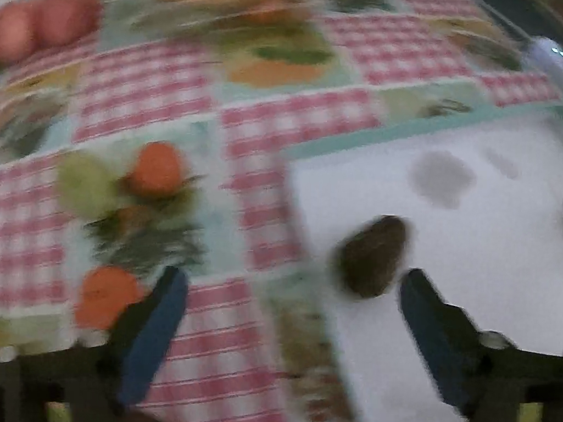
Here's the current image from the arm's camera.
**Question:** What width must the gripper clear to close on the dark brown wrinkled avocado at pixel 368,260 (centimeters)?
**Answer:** 3.2 centimetres.

